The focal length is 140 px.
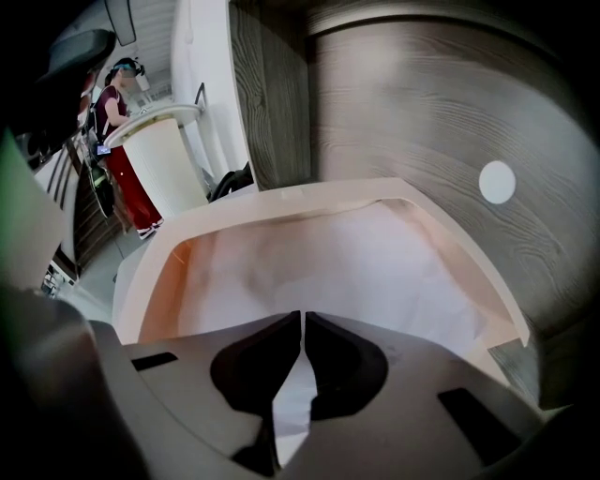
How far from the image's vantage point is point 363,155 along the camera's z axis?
0.21 m

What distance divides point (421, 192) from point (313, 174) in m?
0.24

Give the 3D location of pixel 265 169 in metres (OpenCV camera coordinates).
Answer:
(-0.067, -0.138, 0.252)

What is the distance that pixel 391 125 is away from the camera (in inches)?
5.71

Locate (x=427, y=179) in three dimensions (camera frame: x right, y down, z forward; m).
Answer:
(0.175, -0.086, 0.150)

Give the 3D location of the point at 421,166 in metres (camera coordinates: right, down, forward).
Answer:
(0.166, -0.103, 0.147)

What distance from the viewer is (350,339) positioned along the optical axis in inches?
2.43

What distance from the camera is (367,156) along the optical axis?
0.20m

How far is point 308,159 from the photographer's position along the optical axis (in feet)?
1.00

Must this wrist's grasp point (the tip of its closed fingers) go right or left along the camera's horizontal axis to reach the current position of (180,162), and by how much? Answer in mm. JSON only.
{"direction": "left", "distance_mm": 621}

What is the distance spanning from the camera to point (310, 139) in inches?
10.79

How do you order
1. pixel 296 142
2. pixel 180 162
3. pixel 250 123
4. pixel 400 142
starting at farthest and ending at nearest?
pixel 180 162, pixel 296 142, pixel 250 123, pixel 400 142

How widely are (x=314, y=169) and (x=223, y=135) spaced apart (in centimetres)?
68.1

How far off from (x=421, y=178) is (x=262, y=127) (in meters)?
0.26

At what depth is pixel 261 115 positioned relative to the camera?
7.28 inches

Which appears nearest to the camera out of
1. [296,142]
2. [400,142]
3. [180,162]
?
[400,142]

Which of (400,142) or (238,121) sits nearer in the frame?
(400,142)

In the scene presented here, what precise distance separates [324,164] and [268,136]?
0.435 feet

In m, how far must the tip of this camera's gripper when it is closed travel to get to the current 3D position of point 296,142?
0.30

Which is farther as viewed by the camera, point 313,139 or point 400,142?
point 313,139

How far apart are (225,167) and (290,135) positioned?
875 millimetres

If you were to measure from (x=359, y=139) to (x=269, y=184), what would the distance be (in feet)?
0.61

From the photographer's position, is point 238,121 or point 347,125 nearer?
point 347,125

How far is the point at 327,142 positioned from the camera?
247 millimetres

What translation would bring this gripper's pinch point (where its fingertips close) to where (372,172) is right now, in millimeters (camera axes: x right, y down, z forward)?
(129, -170, 107)

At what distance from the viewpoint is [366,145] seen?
0.19 metres
